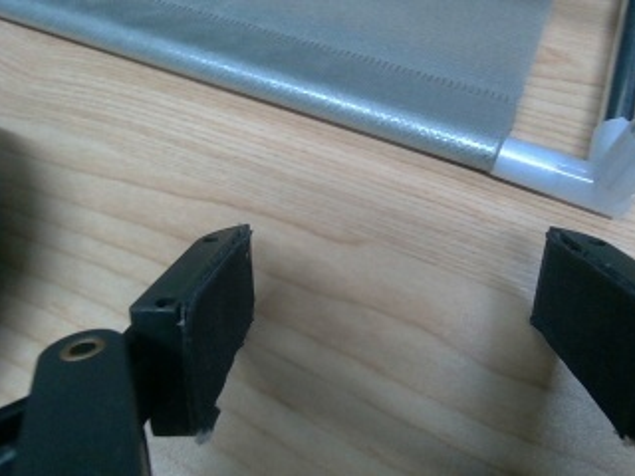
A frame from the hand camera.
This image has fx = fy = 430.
the point at (239,431) / the white corner joint seen at (610,167) distance:
0.109 m
the white corner joint seen at (610,167) depth estimate:
0.102 m
Euclidean distance the point at (86,256) to the point at (300,344):
0.062 m
lens-to-point at (481,100) distance:
0.131 m
depth to the point at (239,431):
0.095 m
the point at (342,334) observed depth:
0.103 m
